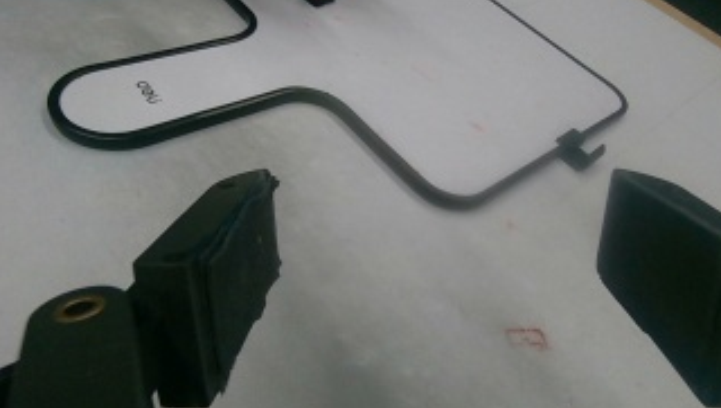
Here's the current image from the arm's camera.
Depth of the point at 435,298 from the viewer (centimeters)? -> 15.5
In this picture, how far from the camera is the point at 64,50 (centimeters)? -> 19.1
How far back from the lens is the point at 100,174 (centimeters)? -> 15.9
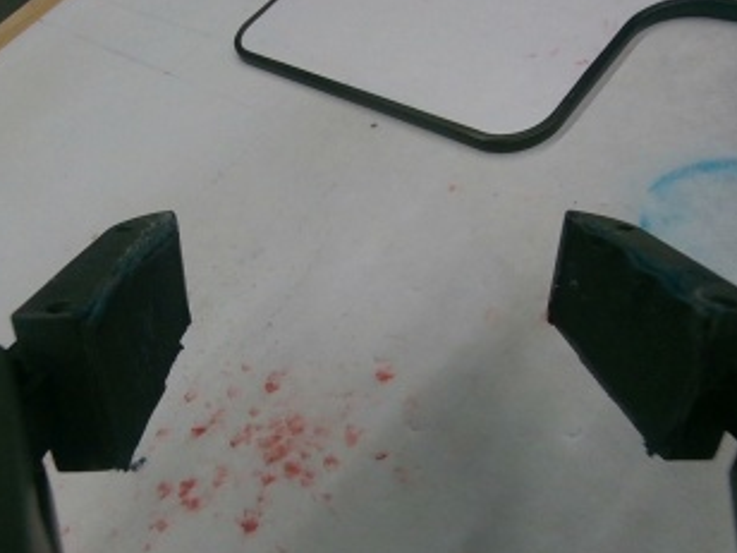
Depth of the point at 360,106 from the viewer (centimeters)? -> 19.9
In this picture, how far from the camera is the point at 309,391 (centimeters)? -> 14.4
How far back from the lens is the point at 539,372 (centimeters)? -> 13.2
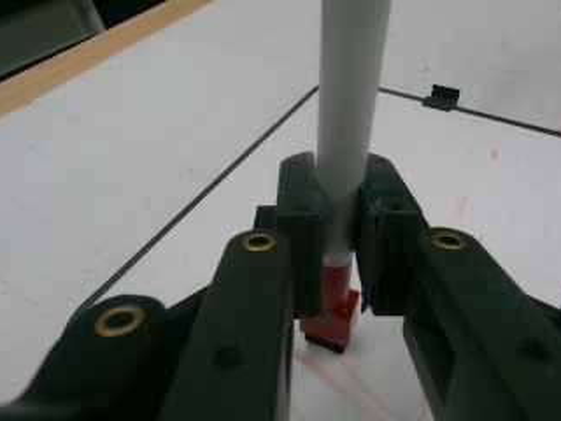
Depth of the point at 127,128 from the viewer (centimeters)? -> 23.9
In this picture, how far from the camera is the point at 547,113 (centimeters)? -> 19.9
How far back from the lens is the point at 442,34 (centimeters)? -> 27.5
